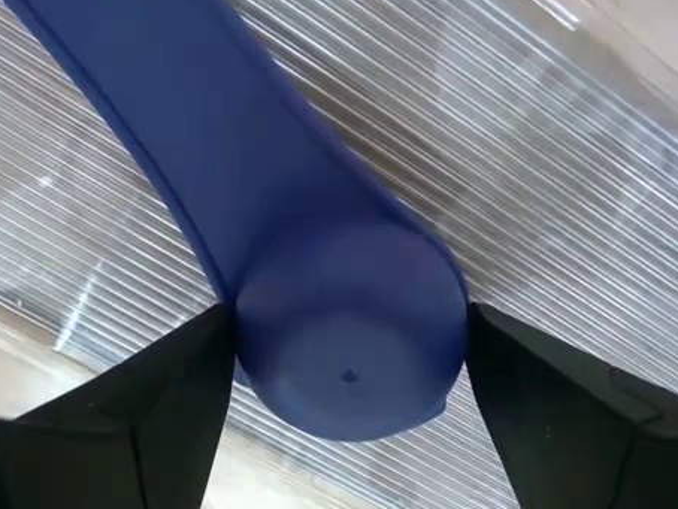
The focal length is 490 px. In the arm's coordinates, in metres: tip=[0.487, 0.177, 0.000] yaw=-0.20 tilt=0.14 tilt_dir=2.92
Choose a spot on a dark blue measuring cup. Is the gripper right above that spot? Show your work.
Dark blue measuring cup: at (341, 345)
Going straight down, the gripper lands at: (356, 325)
Error right in the image ≈ -0.002 m
Error up in the image ≈ 0.004 m
Image right, in the arm's axes = (cos(yaw), sin(yaw)) = (cos(-0.20), sin(-0.20)) = (0.980, -0.199)
Image up, in the arm's axes = (-sin(yaw), cos(yaw)) = (0.199, 0.980)
Move = error right * image right + error up * image up = -0.002 * (0.980, -0.199) + 0.004 * (0.199, 0.980) = (-0.001, 0.004) m
Goal = tip + move = (0.487, 0.177) + (-0.001, 0.004) = (0.486, 0.181) m
Distance to move = sqrt((-0.001)^2 + 0.004^2) = 0.004 m
Lined up (within 0.02 m)? 0.004 < 0.02, so yes
